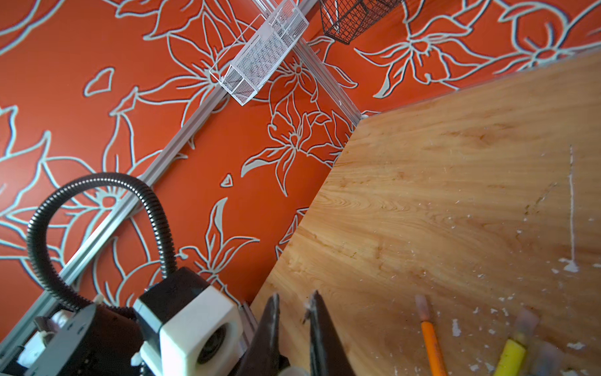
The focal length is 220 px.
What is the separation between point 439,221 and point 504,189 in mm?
99

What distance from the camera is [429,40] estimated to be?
20.74 inches

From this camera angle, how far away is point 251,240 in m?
0.702

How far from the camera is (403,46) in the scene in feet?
1.870

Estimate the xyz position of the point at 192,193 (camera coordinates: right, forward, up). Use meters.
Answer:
(-0.303, 0.613, -0.013)

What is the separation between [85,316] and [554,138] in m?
0.588

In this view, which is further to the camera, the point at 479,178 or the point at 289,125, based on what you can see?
the point at 289,125

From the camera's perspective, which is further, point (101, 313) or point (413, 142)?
point (413, 142)

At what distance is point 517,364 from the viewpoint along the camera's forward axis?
24.2cm

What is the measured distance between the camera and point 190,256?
0.619 m

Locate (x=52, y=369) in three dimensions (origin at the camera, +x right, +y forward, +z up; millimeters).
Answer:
(-159, 142, -109)

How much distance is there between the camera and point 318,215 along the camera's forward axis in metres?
0.679

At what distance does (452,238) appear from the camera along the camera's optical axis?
0.365m

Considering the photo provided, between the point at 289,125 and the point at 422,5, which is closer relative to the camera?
the point at 422,5

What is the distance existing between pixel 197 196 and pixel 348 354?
502 millimetres

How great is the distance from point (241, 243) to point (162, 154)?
12.65 inches

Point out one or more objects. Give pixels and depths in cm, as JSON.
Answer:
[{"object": "orange pen", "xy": [431, 348], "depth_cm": 29.5}]

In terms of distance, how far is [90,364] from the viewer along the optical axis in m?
0.146
